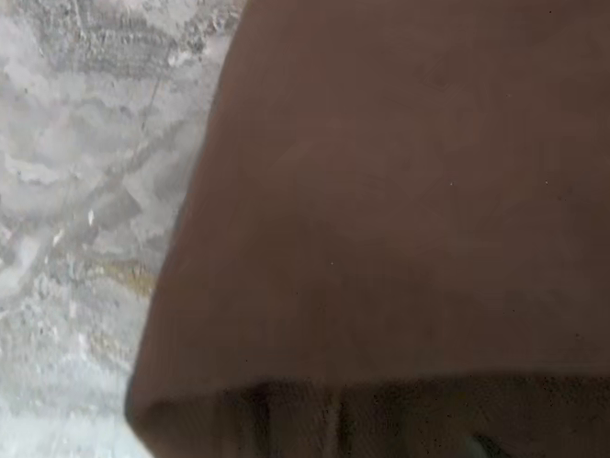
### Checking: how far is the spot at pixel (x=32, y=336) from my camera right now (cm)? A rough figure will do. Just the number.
19

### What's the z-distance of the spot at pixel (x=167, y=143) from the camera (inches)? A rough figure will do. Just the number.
7

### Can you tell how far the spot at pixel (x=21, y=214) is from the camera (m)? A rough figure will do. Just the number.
0.18

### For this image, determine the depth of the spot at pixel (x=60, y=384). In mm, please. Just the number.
188

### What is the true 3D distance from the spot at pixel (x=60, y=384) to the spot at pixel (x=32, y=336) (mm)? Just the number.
16

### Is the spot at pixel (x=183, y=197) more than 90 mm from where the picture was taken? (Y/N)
Y

